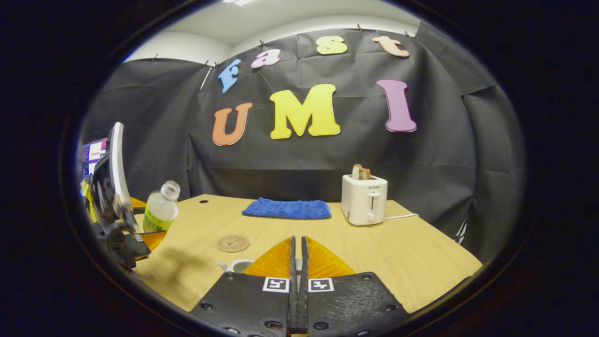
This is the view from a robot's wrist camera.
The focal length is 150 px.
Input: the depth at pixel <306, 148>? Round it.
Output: 27 in.
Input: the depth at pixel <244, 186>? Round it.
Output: 31 in.
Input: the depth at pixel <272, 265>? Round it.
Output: 3 in.
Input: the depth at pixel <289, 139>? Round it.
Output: 28 in.
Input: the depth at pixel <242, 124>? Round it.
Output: 31 in.
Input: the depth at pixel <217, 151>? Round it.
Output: 33 in.
